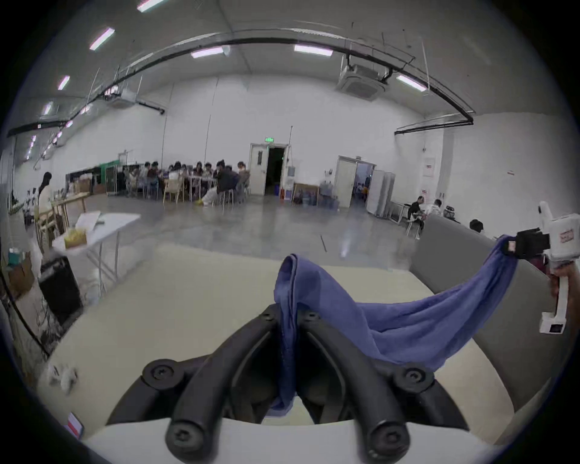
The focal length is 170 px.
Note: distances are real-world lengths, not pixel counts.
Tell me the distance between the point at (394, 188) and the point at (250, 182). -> 642 cm
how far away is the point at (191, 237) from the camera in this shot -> 242 cm
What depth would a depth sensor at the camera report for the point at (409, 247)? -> 344 cm
